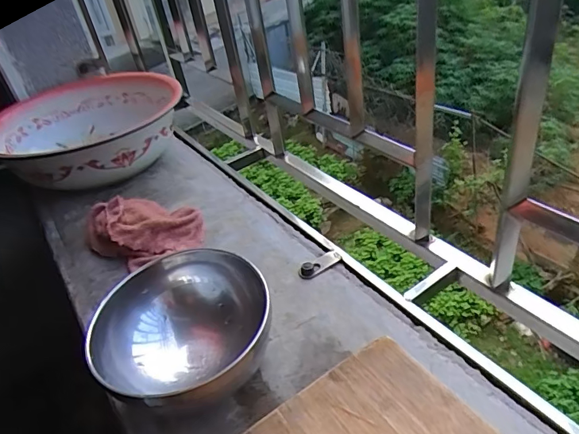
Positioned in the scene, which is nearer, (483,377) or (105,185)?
(483,377)

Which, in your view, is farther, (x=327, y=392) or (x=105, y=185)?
(x=105, y=185)

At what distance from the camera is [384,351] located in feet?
1.31

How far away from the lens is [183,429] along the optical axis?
0.39 meters

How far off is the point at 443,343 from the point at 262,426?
186mm

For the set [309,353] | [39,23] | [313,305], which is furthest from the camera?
[39,23]

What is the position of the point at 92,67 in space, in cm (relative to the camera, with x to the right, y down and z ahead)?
(-38.5, -29.3, 88.4)

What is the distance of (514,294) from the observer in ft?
1.48

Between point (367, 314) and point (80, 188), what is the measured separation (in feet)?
1.71

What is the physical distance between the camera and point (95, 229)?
24.07 inches

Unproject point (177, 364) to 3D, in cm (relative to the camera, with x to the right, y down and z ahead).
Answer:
(-9.6, 12.7, 38.7)

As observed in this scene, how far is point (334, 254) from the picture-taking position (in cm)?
54.1

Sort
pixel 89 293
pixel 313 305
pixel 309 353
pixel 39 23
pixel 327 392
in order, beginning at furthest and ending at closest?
pixel 39 23
pixel 89 293
pixel 313 305
pixel 309 353
pixel 327 392

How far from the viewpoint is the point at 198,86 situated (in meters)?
0.99

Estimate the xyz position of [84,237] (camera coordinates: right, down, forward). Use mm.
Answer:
(-290, 30, 641)

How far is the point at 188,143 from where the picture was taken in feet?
2.86

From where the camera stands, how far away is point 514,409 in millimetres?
359

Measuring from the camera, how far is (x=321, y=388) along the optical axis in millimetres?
379

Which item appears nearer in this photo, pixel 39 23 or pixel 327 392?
pixel 327 392

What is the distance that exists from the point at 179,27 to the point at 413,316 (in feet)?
3.00

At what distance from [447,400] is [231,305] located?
215mm

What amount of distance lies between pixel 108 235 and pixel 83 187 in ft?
0.64

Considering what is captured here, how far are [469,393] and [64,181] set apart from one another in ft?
2.09
